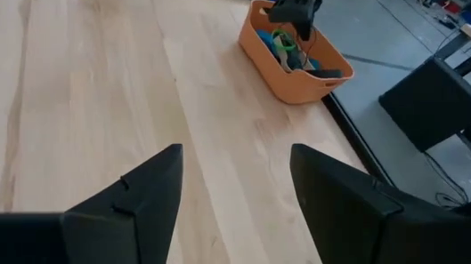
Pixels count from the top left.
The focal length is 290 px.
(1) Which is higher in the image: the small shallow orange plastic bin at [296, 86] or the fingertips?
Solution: the small shallow orange plastic bin at [296, 86]
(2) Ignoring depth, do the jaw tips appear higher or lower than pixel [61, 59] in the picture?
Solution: lower
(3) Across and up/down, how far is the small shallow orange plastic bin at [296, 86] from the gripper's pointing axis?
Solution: right 130 mm / down 77 mm
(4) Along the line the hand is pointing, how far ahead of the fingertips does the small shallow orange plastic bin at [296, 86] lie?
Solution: 344 mm
